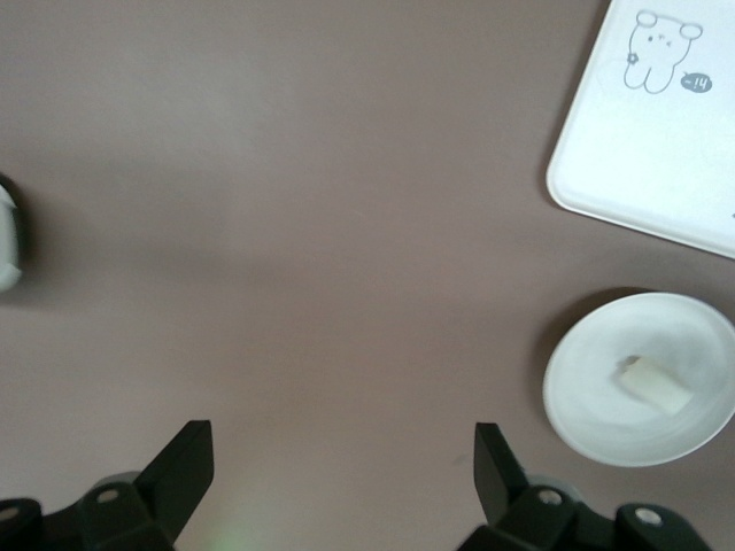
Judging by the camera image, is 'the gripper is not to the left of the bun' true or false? False
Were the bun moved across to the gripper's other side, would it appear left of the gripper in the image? Yes
